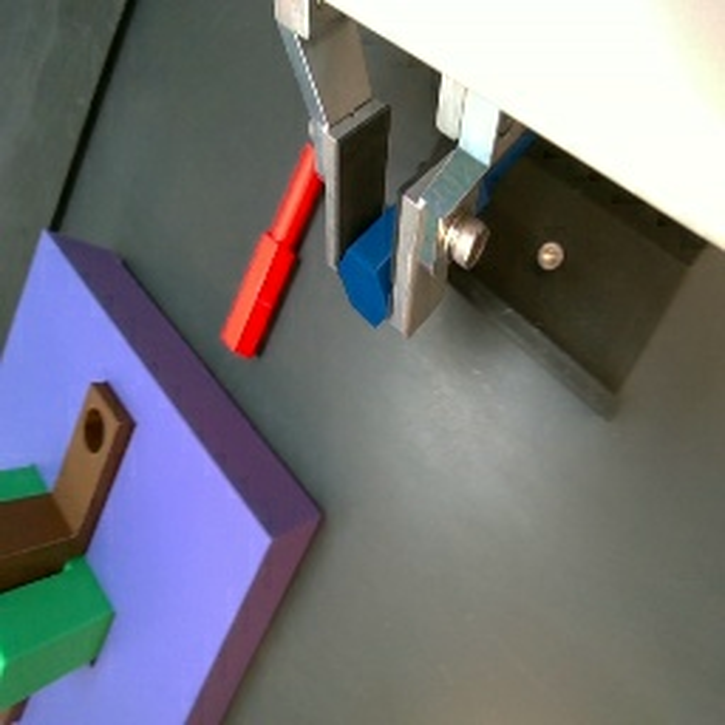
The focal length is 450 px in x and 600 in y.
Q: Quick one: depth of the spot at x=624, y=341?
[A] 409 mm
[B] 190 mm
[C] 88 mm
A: B
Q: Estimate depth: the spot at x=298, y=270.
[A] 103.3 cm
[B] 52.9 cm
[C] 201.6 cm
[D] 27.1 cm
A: D
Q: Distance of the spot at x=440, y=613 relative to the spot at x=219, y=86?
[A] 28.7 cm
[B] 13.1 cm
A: A
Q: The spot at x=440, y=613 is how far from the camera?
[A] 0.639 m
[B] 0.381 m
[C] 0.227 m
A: C
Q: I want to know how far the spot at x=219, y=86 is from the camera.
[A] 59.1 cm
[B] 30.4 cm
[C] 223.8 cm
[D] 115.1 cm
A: B
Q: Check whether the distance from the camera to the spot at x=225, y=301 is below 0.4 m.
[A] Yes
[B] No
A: A
